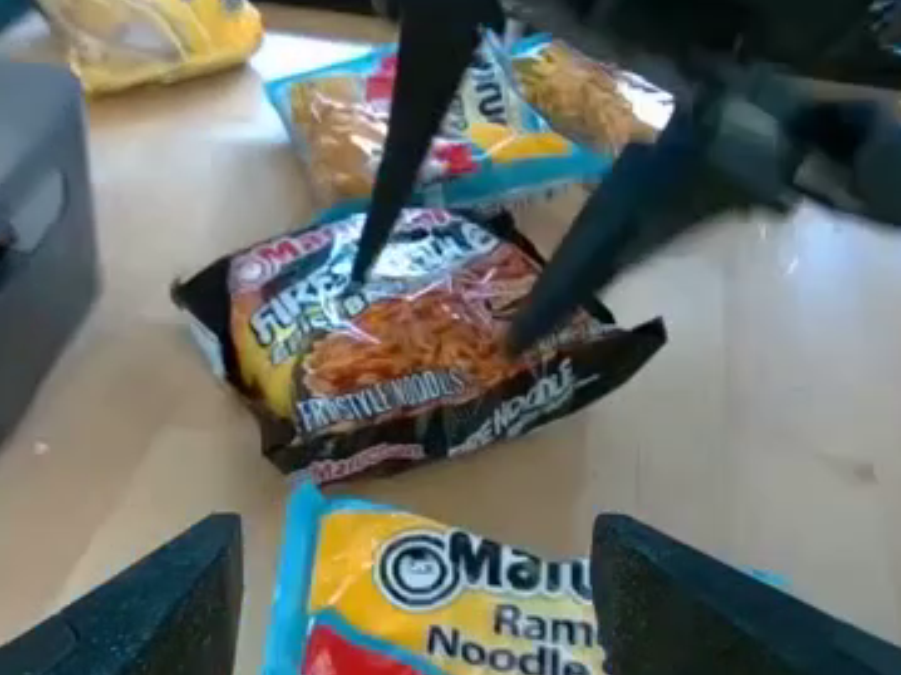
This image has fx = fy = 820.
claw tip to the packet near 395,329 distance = 0.157 m
